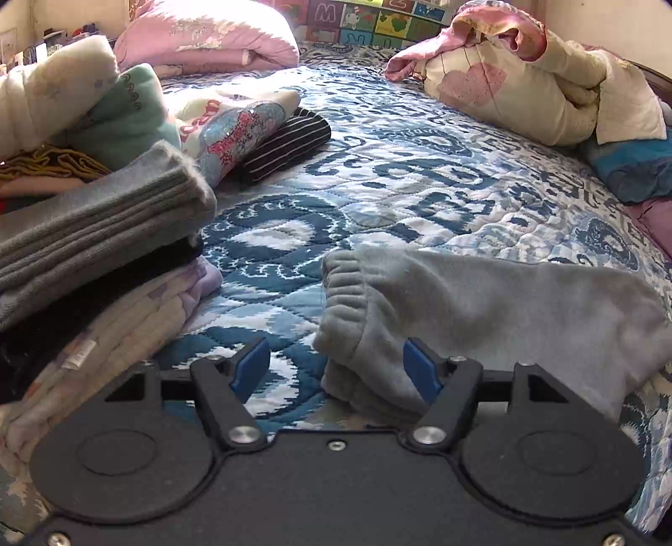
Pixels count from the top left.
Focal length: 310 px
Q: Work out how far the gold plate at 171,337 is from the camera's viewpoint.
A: can't see any gold plate
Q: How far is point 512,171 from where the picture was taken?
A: 53 centimetres
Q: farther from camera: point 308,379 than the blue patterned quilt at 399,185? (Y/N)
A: N
